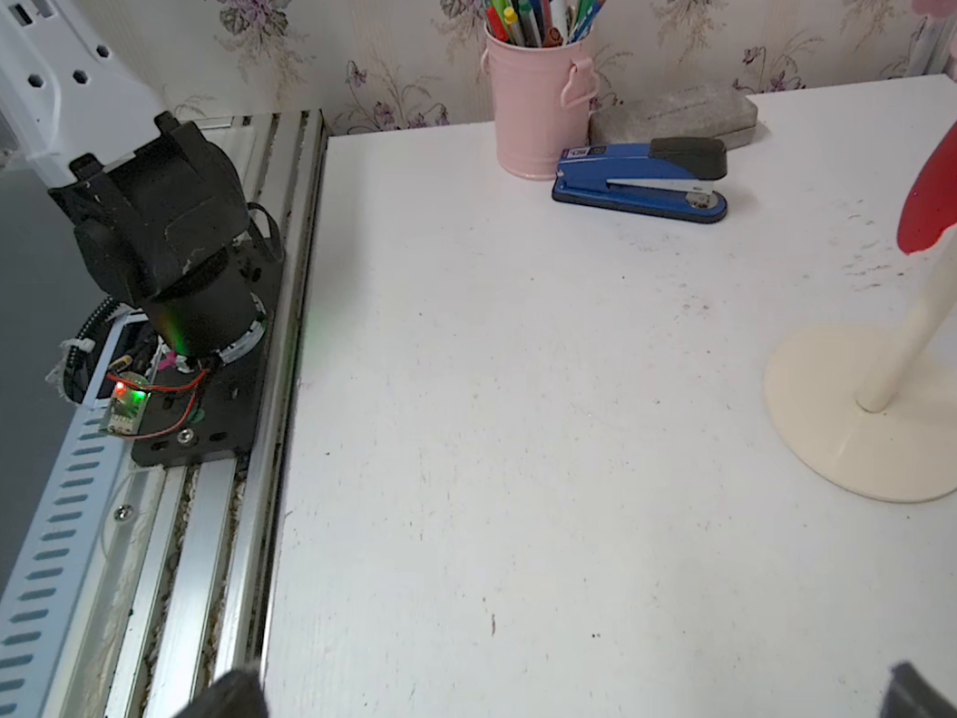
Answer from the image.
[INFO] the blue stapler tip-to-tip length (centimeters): 14.0
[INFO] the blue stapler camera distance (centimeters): 53.5
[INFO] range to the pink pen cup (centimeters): 51.2
